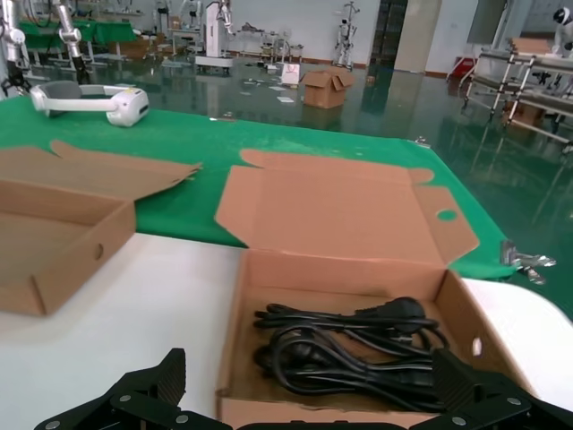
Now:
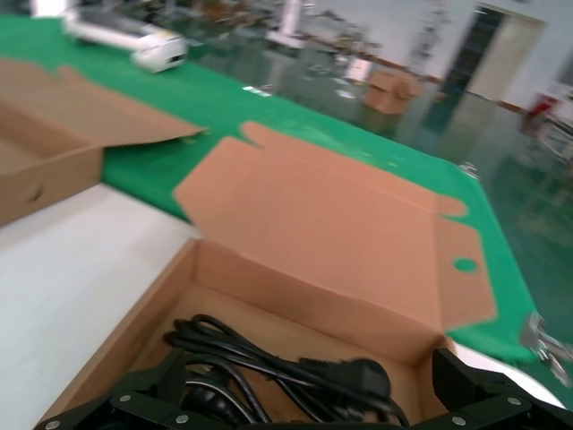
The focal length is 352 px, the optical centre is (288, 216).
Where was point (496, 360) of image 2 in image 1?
[488, 281]
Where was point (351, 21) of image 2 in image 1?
[270, 30]
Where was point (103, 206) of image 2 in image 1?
[149, 249]
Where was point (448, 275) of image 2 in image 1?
[437, 226]
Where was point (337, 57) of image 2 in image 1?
[268, 66]
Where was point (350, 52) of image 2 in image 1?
[277, 58]
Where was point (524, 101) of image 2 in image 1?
[447, 67]
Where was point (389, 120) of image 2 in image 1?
[332, 114]
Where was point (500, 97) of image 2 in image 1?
[425, 68]
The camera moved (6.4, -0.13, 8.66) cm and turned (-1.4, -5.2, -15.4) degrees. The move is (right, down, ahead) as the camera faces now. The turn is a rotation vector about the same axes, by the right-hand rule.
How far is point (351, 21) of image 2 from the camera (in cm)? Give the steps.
Same point in image 1: (270, 30)
Lens distortion: small
With the camera's turn undone = (270, 30) rotated by (1.4, 5.2, 15.4) degrees = (354, 24)
Disparity in x = 354 - 351 = 3 px, too small to triangulate
Depth ≈ 573.9 cm
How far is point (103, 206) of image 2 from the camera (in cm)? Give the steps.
Same point in image 1: (149, 249)
Lens distortion: small
With the camera's turn undone = (149, 249) rotated by (1.4, 5.2, 15.4) degrees = (182, 207)
Disparity in x = 182 - 103 = 79 px
Pixels from centre = 182 - 288 = -106 px
Depth = (focal length × move right - pixels from centre × move ahead) / disparity = (352 × 6.4 - (-106) × 8.66) / 79 = (2252.8 - (-917.96)) / 79 = 3170.76 / 79 = 40.1 cm
